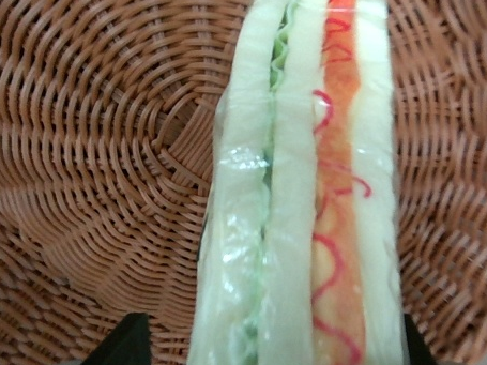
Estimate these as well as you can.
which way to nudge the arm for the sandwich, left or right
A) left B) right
B) right
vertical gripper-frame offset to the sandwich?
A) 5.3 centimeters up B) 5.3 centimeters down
A) 5.3 centimeters up
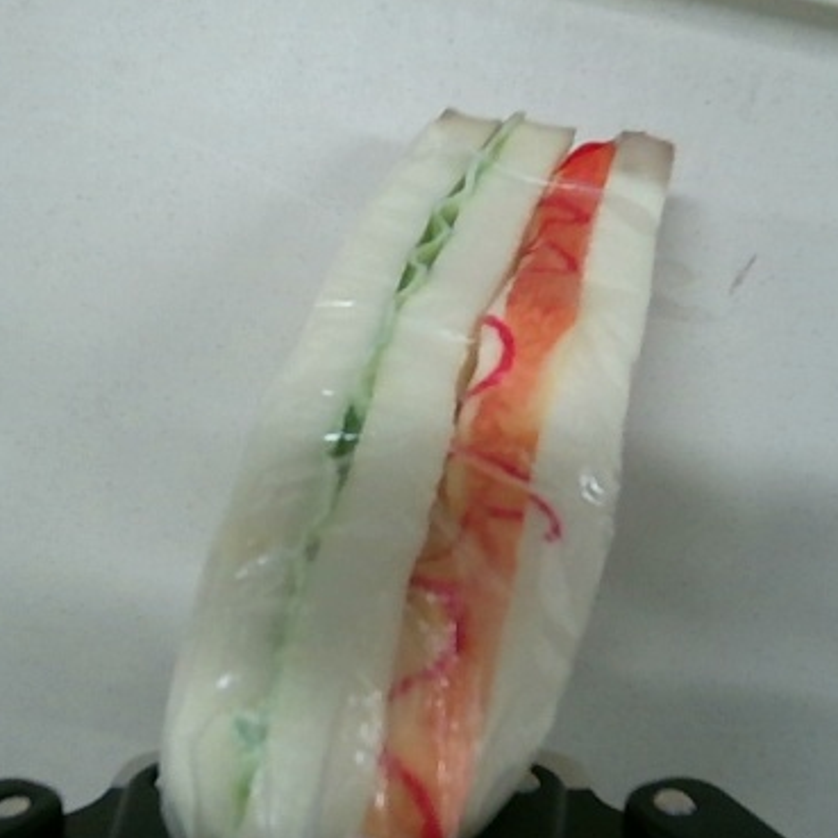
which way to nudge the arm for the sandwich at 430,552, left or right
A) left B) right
B) right
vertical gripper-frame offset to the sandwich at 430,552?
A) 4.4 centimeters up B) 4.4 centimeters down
A) 4.4 centimeters up
